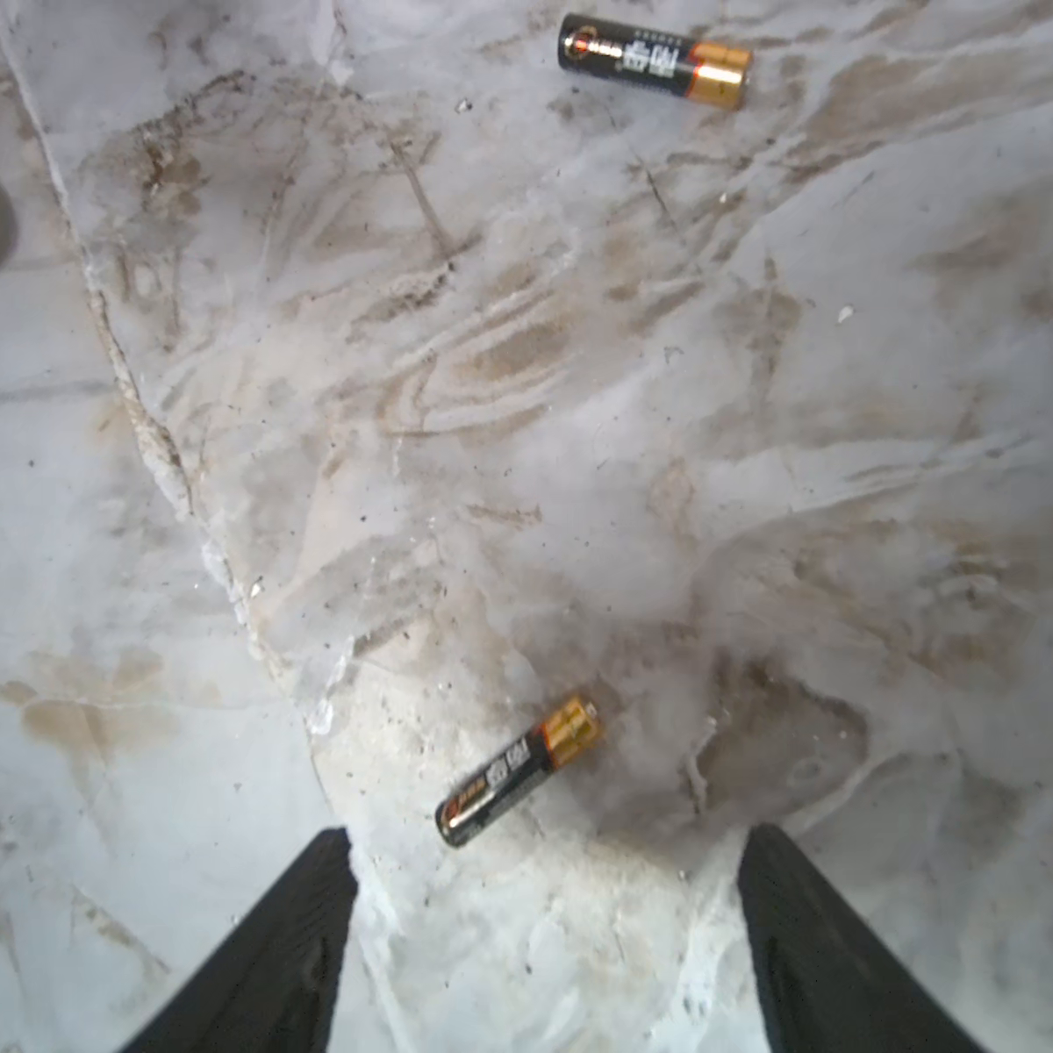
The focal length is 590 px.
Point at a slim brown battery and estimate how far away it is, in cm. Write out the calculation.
Position in the image: (687, 68)
Endpoints: (558, 36), (746, 81)
Apparent size = √((746 - 558)² + (81 - 36)²) = 193 px
Actual size ≈ 4.3 cm
Depth = focal length · actual size / apparent size = 590 · 4.3 / 193 = 13.1 cm
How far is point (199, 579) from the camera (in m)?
0.159
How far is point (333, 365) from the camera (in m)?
0.153
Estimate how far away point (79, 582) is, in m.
0.167
